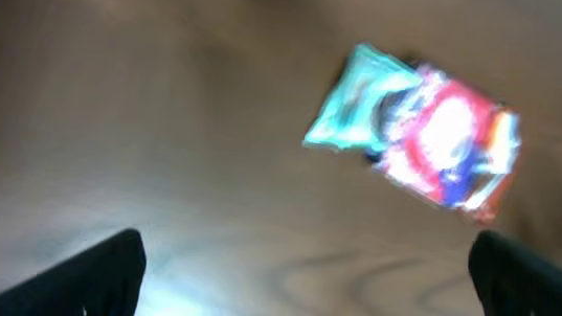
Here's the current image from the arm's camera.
Is the teal packet positioned to the left or right of the gripper in this frame? Reply in plain English.
Right, as far as I can tell.
How far is the teal packet beyond where the jaws currently end, along the gripper axis, in cm? Reply in plain English.
Still 26.7 centimeters.
